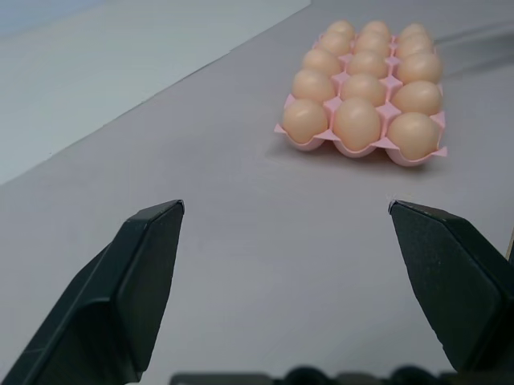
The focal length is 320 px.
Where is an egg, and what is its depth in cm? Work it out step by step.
Pixel: (413, 131)
Edge pixels: (400, 115), (430, 152)
Span in pixels = √((430 - 400)² + (152 - 115)²) = 48 px
True span ≈ 3.8 cm
Distance from the camera = focal length · true span / span in pixels = 320 · 3.8 / 48 = 25.3 cm
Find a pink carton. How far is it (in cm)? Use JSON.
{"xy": [388, 111], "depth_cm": 25.7}
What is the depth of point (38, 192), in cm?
26.3
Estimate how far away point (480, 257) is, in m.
0.066
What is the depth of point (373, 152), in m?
0.273
